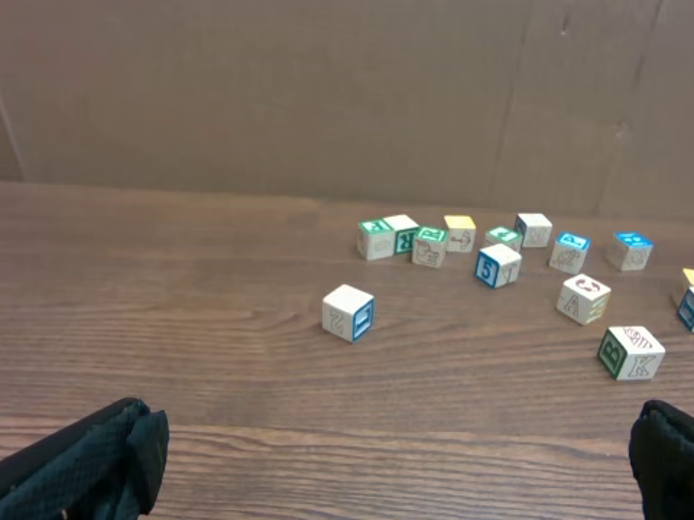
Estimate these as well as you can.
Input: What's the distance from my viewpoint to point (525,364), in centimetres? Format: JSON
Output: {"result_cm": 35.6}
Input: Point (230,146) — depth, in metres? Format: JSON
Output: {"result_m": 0.614}
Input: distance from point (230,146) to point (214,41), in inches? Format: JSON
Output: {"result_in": 4.9}
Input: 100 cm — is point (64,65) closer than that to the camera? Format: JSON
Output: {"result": true}
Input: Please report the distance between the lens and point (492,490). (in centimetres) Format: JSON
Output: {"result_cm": 26.4}
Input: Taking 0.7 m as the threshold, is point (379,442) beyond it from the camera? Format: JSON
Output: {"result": false}
